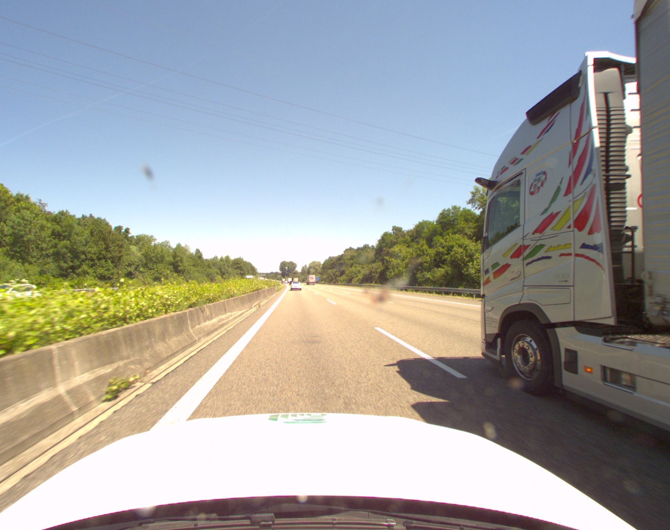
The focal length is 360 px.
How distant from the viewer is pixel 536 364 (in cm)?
492

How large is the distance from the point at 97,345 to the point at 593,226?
6057 millimetres

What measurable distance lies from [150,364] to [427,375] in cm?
469

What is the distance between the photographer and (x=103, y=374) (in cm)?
456

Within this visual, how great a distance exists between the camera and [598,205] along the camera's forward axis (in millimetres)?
3980

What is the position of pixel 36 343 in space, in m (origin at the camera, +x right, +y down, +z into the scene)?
(-3.37, 0.87, 3.61)

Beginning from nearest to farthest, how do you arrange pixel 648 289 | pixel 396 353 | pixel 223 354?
pixel 648 289, pixel 223 354, pixel 396 353

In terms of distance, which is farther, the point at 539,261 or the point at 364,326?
the point at 364,326

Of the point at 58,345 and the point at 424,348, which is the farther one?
the point at 424,348

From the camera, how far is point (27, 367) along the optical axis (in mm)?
3254

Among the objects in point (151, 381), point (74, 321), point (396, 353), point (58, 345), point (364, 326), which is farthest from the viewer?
point (364, 326)

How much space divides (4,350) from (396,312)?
1496 centimetres

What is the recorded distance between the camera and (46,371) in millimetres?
3508

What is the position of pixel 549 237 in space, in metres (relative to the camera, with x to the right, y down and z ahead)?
(2.48, -0.31, 4.62)

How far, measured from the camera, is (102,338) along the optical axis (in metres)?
4.70

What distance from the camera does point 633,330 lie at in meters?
3.54

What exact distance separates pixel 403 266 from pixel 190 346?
6065cm

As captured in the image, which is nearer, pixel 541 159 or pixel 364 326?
pixel 541 159

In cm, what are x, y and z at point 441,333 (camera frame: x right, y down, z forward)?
(285, 190, 1033)

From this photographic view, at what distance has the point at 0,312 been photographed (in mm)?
3557

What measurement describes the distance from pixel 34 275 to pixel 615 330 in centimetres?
4635

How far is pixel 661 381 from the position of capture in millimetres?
3242

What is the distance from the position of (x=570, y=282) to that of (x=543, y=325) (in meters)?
0.71
